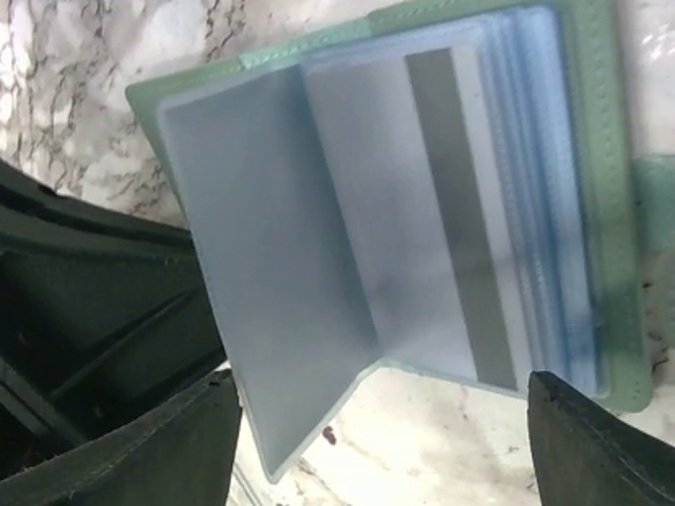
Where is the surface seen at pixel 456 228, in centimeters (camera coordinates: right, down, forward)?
(2.9, -0.6, 15.6)

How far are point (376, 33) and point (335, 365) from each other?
0.295 ft

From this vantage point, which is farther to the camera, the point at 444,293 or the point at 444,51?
the point at 444,293

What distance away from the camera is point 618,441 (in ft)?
0.299

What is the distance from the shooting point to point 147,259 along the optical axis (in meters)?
0.185

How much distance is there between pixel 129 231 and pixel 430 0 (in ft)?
0.360

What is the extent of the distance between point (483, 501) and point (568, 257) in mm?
109

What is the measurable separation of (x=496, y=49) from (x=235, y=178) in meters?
0.065

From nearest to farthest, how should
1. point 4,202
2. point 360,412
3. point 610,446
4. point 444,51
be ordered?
point 610,446 → point 444,51 → point 4,202 → point 360,412

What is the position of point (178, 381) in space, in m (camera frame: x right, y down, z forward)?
(-0.048, 0.040, 0.199)

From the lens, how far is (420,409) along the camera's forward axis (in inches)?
8.37

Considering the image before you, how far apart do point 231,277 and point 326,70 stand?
5.6 centimetres

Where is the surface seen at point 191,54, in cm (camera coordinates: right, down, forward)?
(-4.6, -6.3, 21.5)

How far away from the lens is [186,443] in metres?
0.114

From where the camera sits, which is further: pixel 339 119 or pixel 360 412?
pixel 360 412

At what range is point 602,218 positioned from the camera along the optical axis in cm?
13.8

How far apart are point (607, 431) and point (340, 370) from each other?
0.326ft

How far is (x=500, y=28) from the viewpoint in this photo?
0.128m

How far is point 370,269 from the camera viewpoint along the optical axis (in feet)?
0.606

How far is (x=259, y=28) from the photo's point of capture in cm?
19.1

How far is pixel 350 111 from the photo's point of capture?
162 mm

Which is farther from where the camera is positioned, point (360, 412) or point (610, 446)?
point (360, 412)

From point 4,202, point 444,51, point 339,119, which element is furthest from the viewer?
point 4,202
